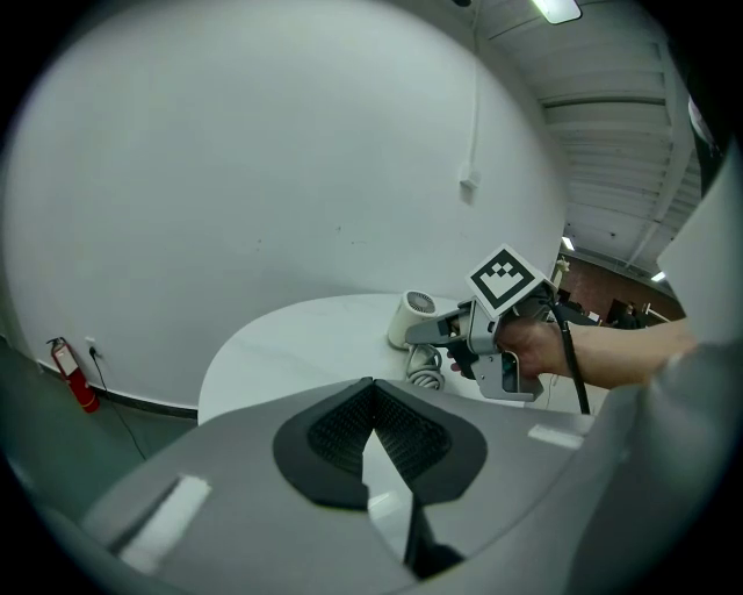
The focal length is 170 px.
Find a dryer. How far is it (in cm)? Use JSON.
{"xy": [412, 316], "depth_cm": 30.4}
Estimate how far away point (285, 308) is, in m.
0.441
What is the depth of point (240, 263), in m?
0.483
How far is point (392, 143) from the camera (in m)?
0.522
